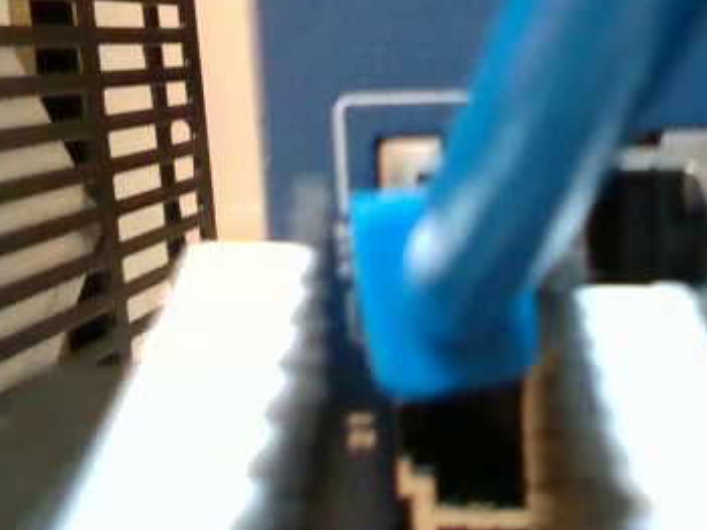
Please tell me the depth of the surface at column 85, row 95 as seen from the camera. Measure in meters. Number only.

0.432

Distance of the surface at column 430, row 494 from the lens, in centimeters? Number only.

10.0

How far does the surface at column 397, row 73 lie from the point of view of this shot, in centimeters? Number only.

9.8

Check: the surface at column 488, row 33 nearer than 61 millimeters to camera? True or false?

False.

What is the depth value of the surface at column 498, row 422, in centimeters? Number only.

10.0

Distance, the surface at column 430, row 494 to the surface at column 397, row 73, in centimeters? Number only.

3.4

